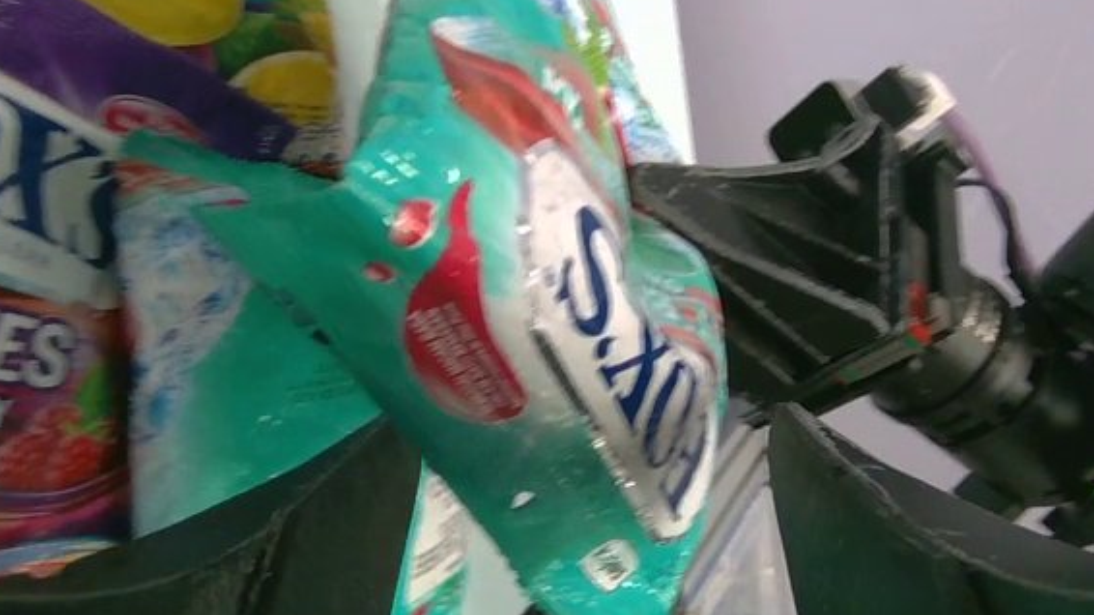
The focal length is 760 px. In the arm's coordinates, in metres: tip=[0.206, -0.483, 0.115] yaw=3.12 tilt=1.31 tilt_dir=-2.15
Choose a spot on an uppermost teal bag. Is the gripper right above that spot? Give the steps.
Uppermost teal bag: pixel (520, 318)
Where the gripper would land: (588, 418)
Offset right in the image ≈ -0.042 m
Offset up in the image ≈ 0.016 m
Image right, in the arm's axes = (cos(yaw), sin(yaw)) = (cos(3.12), sin(3.12)) = (-1.000, 0.022)
Image up, in the arm's axes = (-sin(yaw), cos(yaw)) = (-0.022, -1.000)
Move = offset right · image right + offset up · image up = -0.042 · (-1.000, 0.022) + 0.016 · (-0.022, -1.000) = (0.042, -0.017) m
New position = tip + move = (0.206, -0.483) + (0.042, -0.017) = (0.248, -0.500) m
Distance to move = √(0.042² + (-0.017)²) = 0.045 m
Lined up (within 0.02 m)? 0.045 ≥ 0.02, so no
